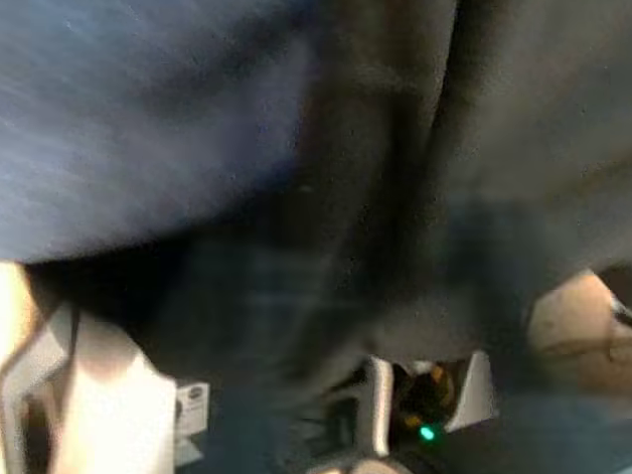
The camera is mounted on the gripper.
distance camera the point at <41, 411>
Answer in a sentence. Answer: From where the picture was taken, the point at <41, 411> is about 54.0 cm away.
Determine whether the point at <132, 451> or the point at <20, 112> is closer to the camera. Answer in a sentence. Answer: The nearer to the camera, of the point at <132, 451> and the point at <20, 112>, is the point at <20, 112>.
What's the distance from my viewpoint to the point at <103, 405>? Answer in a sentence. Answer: The point at <103, 405> lies at roughly 53.2 cm from the camera.
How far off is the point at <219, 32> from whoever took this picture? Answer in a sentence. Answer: The point at <219, 32> lies at roughly 10.3 cm from the camera.
